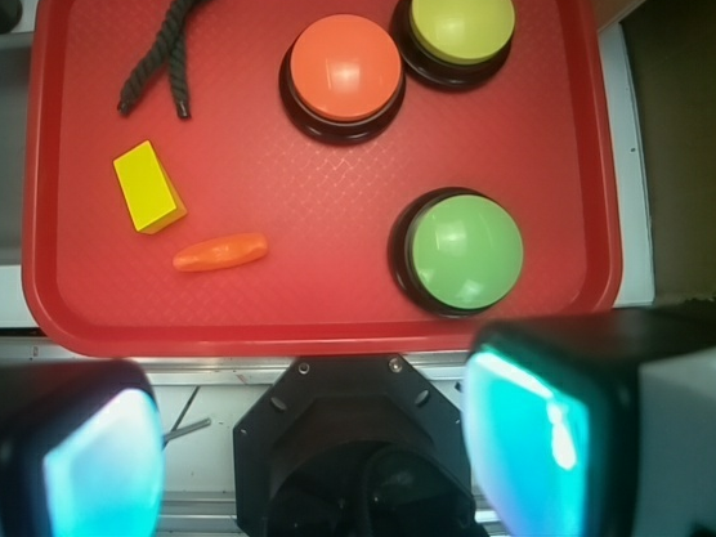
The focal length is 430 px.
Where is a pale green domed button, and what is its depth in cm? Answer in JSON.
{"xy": [464, 251], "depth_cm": 25.3}
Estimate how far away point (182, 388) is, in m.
0.282
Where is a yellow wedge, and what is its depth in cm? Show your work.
Position in the image: (148, 187)
Edge pixels: (125, 200), (168, 177)
Apparent size = √((168 - 125)² + (200 - 177)²) = 49 px
Physical size ≈ 3.3 cm
Distance from the camera = focal length · physical size / apparent size = 430 · 3.3 / 49 = 29.0 cm
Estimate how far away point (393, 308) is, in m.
0.288
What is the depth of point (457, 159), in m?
0.298
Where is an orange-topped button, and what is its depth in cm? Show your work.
Position in the image: (344, 72)
Edge pixels: (289, 68), (402, 68)
Apparent size = 402 - 289 = 113 px
Physical size ≈ 7.2 cm
Distance from the camera = focal length · physical size / apparent size = 430 · 7.2 / 113 = 27.4 cm
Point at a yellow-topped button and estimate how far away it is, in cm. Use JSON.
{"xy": [461, 16], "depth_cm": 27.1}
